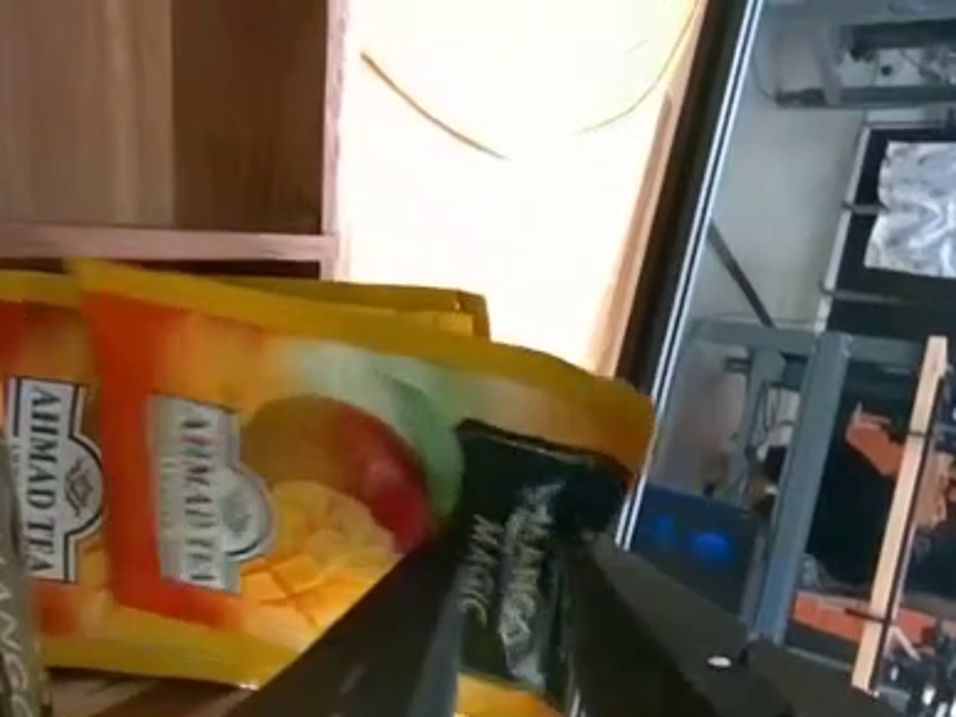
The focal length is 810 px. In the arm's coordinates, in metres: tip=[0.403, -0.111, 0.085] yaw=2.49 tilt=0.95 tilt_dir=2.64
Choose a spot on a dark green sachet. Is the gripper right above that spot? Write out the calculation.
Dark green sachet: pixel (515, 574)
Going straight down, the gripper lands at: (138, 472)
Offset right in the image ≈ -0.007 m (measured parallel to the ground, though from here the point appears right of the landing spot)
Offset up in the image ≈ 0.004 m
Image right, in the arm's axes = (cos(yaw), sin(yaw)) = (cos(2.49), sin(2.49)) = (-0.795, 0.606)
Image up, in the arm's axes = (-sin(yaw), cos(yaw)) = (-0.606, -0.795)
Move = offset right × image right + offset up × image up = -0.007 × (-0.795, 0.606) + 0.004 × (-0.606, -0.795) = (0.003, -0.007) m
Target = tip + move = (0.403, -0.111) + (0.003, -0.007) = (0.406, -0.118) m
Length of the move = √(0.003² + (-0.007)²) = 0.008 m
Lined up (within 0.02 m)? 0.008 < 0.02, so yes
